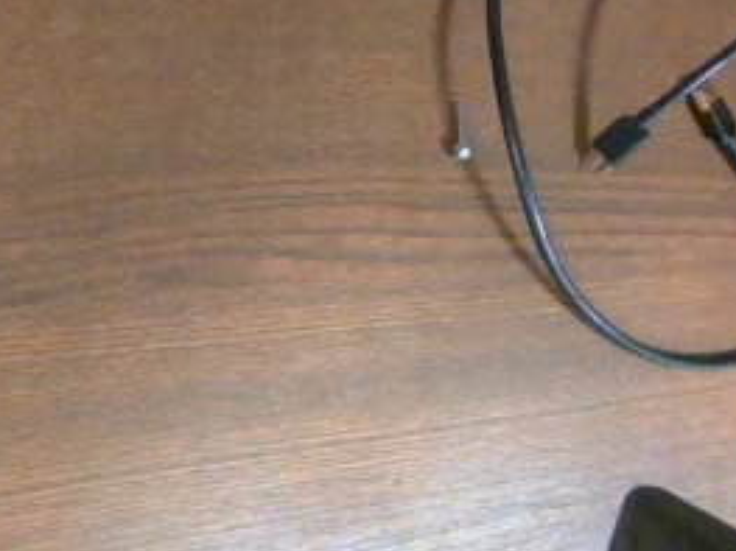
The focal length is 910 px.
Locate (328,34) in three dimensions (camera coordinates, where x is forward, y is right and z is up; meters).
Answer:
(0.353, -0.016, 0.094)

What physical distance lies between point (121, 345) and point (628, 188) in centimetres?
25.2

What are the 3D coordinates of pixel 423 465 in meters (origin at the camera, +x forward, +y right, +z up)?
(0.385, 0.020, -0.076)

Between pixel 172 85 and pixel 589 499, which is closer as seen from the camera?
pixel 172 85

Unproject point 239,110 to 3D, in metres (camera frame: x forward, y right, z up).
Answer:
(0.333, -0.048, 0.061)

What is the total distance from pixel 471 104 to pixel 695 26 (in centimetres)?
14.6

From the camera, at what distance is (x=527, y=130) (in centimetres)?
41.2

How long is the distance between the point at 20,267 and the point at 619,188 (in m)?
0.278

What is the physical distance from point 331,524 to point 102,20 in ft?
0.682

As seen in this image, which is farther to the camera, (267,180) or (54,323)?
(267,180)

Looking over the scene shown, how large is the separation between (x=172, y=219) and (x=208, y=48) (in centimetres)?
6.5

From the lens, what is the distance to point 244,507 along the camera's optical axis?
1.114 feet

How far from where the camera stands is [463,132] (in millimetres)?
391

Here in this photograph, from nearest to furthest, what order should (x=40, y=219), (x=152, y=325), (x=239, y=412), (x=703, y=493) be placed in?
1. (x=40, y=219)
2. (x=152, y=325)
3. (x=239, y=412)
4. (x=703, y=493)

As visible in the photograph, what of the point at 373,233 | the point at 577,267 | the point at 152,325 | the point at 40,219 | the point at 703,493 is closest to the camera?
the point at 40,219

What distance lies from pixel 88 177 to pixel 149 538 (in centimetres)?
12.9

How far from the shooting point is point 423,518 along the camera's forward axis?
1.265 ft

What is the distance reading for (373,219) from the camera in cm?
36.7

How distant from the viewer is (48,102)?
292 millimetres

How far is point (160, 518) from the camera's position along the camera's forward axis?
32.1 cm

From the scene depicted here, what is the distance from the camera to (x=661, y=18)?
457 millimetres

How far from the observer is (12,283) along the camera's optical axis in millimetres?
287

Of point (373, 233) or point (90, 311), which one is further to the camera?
point (373, 233)
